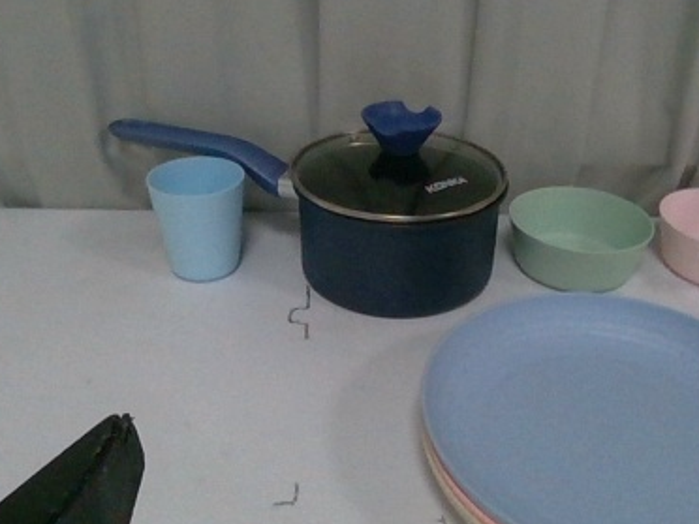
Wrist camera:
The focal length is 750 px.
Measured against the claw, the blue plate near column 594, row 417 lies right.
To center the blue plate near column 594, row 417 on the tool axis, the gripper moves 13.5 centimeters to the right and 24.4 centimeters down.
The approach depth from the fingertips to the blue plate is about 27.5 centimeters.
